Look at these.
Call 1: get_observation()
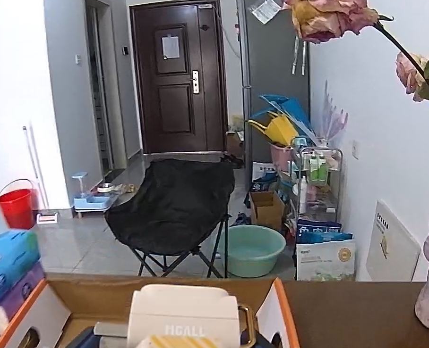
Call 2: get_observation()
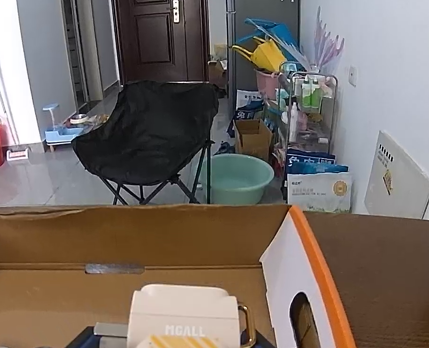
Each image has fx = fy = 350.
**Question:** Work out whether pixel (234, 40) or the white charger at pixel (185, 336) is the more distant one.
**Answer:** pixel (234, 40)

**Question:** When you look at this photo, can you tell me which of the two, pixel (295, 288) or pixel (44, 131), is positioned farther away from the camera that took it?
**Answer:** pixel (44, 131)

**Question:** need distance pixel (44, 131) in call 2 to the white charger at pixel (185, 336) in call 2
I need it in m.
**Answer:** 2.82 metres

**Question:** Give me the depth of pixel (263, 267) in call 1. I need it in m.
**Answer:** 1.82 metres

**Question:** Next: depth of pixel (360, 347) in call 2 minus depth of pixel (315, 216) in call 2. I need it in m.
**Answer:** -0.16 metres

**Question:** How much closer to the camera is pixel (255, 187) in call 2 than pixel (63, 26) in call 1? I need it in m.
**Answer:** 0.97 metres

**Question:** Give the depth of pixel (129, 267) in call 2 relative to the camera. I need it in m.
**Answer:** 0.31 metres

